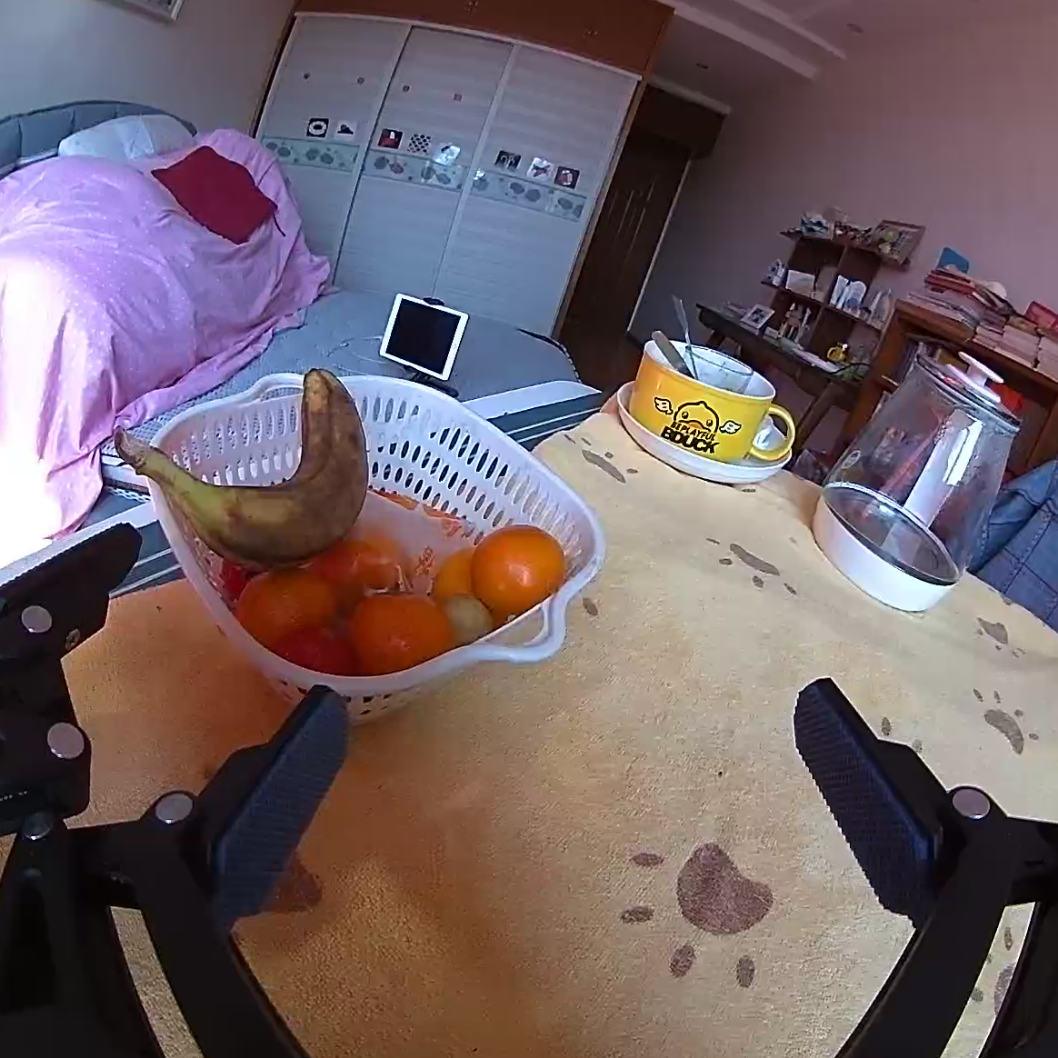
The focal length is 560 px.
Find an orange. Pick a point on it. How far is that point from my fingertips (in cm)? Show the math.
Where the fingertips would meet: pixel (575, 682), depth: about 12.9 cm
Orange: pixel (518, 565), depth: about 21.9 cm
Forward = object depth - fingertip depth = 21.9 - 12.9 = 9.0 cm
Right of the fingertips: about -2.2 cm
Down from the fingertips: about -2.2 cm
Total distance = sqrt(forward^2 + right^2 + down^2) = sqrt(9.0^2 + (-2.2)^2 + (-2.2)^2) = 9.5 cm
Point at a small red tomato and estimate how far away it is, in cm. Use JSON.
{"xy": [315, 648], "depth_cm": 17.0}
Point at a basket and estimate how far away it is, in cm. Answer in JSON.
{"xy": [432, 451], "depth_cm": 29.4}
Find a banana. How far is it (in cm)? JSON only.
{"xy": [281, 524], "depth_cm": 17.3}
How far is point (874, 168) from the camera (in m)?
2.121
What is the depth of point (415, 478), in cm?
29.9
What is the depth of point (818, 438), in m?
1.988
